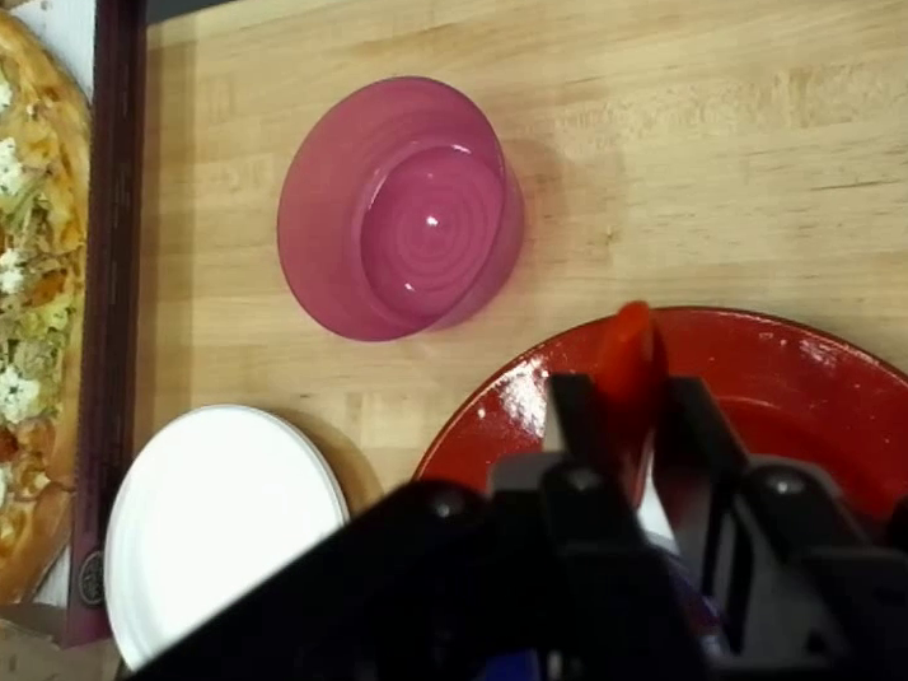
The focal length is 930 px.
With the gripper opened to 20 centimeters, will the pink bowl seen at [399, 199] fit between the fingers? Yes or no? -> yes
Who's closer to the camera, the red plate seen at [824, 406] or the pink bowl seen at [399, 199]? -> It looks like the red plate is nearer.
